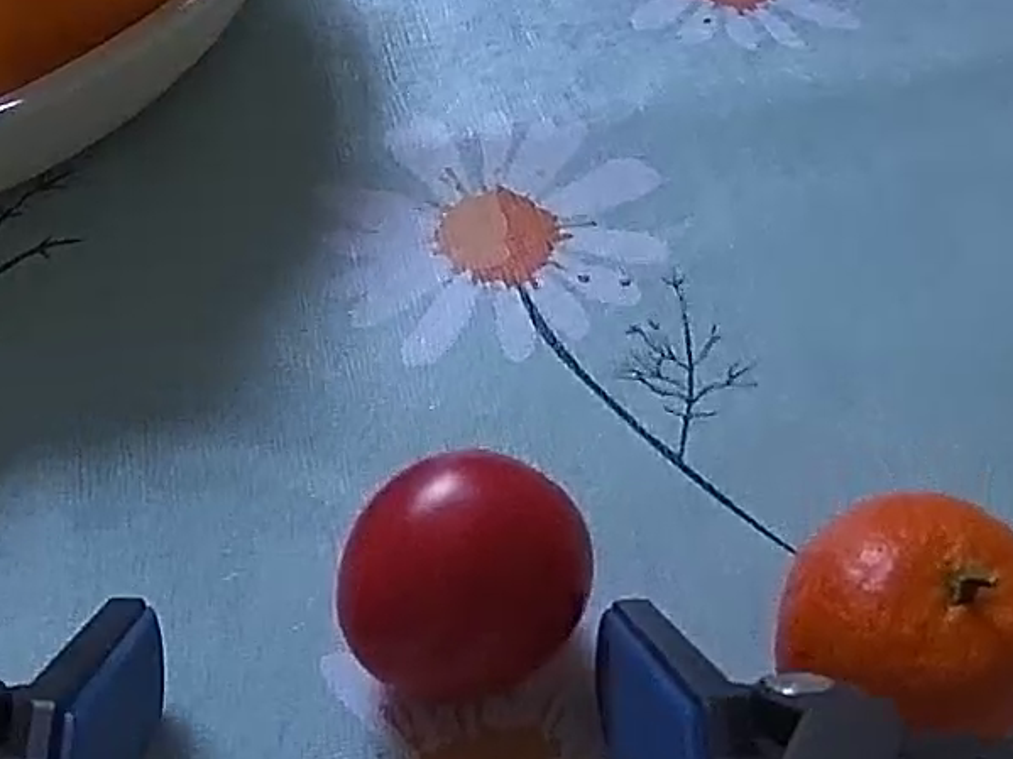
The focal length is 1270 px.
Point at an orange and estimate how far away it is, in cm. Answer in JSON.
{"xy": [924, 604], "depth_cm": 13.7}
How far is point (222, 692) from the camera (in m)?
0.17
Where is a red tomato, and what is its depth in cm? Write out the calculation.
Location: (462, 573)
Edge pixels: (396, 688), (529, 466)
Span in the image = √((529 − 396)² + (688 − 466)²) = 259 px
Actual span ≈ 3.3 cm
Depth = focal length × actual span ÷ span in the image = 1270 × 3.3 ÷ 259 = 16.2 cm
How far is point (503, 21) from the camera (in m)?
0.26
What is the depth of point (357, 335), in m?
0.21
